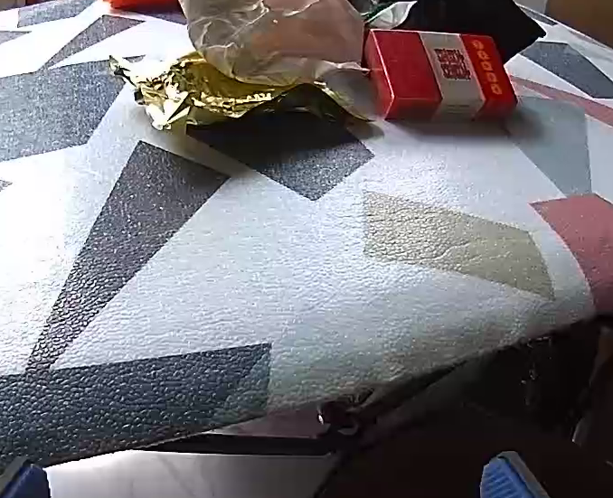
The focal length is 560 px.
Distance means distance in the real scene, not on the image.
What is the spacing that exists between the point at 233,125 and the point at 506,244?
161 millimetres

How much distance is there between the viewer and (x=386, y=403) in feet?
1.45

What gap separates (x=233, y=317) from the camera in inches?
7.67

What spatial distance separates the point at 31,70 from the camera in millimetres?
376

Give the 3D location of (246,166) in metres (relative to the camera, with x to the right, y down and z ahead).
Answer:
(-0.029, -0.041, 0.274)

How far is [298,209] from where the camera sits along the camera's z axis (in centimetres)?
24.9

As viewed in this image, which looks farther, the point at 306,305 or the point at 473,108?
the point at 473,108

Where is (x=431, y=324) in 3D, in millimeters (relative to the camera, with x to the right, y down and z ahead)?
(48, 28, 206)

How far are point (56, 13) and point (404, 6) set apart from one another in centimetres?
36.5

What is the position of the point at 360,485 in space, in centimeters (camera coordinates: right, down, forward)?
(3.5, 14.5, 32.2)

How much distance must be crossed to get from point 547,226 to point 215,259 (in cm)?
16.1

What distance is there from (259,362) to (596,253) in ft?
0.58

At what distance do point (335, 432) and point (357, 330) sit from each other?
256 mm

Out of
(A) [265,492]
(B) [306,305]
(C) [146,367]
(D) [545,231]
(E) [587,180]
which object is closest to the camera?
(C) [146,367]

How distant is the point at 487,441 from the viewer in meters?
0.34

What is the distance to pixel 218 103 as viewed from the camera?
28.2 centimetres

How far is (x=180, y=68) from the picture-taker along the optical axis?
0.30 m

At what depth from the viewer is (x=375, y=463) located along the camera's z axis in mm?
326

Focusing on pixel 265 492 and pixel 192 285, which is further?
pixel 265 492

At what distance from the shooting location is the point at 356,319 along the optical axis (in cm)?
20.1

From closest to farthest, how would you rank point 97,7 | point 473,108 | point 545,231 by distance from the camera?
point 545,231 → point 473,108 → point 97,7

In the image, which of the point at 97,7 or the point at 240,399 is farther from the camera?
the point at 97,7
